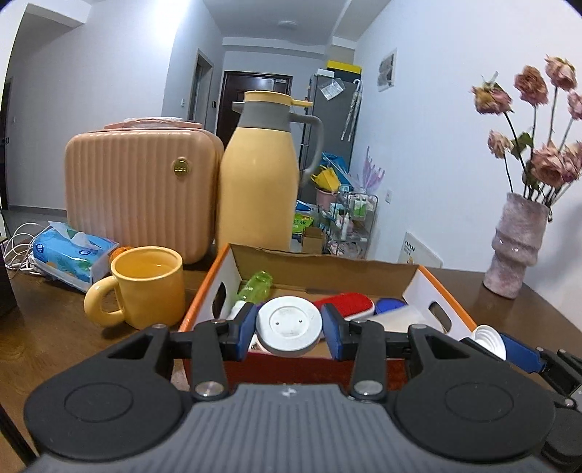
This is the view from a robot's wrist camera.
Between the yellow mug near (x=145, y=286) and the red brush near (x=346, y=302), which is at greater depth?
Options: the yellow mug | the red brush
the red brush
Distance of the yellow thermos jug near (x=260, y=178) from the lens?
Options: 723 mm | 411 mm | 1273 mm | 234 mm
411 mm
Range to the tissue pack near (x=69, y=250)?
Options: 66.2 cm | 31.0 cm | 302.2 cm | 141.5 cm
31.0 cm
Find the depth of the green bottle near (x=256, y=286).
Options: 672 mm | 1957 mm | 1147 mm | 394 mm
394 mm
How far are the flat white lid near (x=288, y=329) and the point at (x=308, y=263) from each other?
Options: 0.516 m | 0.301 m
0.301 m
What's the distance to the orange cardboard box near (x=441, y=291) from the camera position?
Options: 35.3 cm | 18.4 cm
35.3 cm
